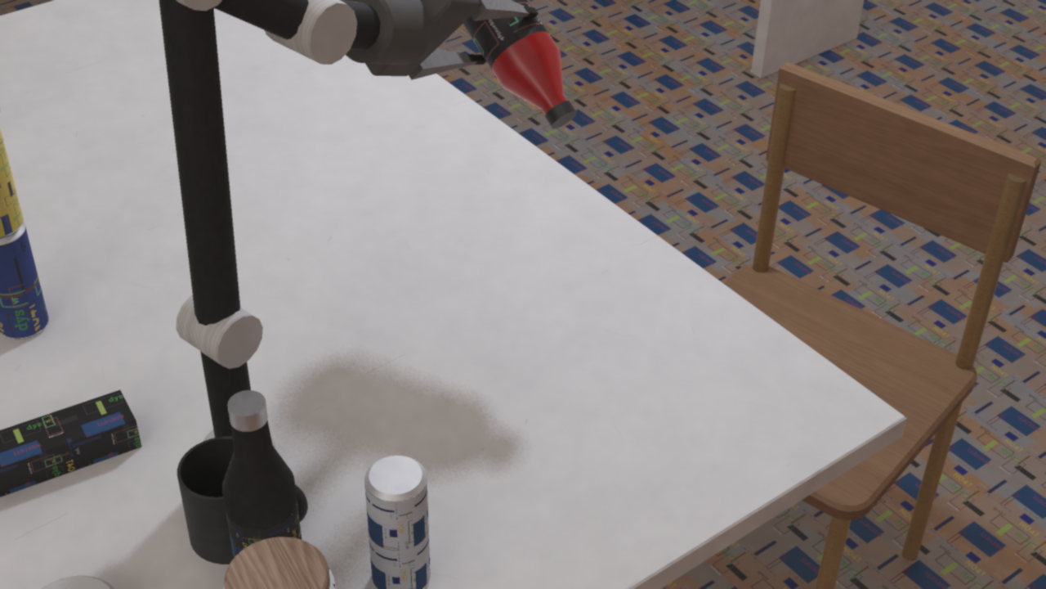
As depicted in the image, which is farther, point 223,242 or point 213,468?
point 213,468

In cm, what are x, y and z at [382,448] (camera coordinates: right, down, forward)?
(-14.0, 15.3, 141.5)

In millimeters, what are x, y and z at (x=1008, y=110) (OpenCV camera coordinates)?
(1277, -484, 3733)

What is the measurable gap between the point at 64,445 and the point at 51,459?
1.9cm

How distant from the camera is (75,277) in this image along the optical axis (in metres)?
1.617

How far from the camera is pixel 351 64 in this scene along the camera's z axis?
78.62 inches

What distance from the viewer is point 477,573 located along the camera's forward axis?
4.246 feet

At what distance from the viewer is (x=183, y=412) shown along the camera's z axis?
1.450m

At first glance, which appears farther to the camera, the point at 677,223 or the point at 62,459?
the point at 677,223

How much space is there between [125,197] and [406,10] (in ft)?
2.132

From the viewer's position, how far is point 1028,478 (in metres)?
2.701

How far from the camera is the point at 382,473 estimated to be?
3.956ft

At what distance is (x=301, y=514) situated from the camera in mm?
1293

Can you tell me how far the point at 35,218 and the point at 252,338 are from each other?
0.564 m

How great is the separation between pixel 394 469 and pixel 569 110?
0.413m

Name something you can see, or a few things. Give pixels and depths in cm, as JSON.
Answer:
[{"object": "bottle", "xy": [257, 478], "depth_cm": 115.6}]

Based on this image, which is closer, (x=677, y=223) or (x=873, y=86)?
(x=677, y=223)

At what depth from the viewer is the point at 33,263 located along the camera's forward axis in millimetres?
1497
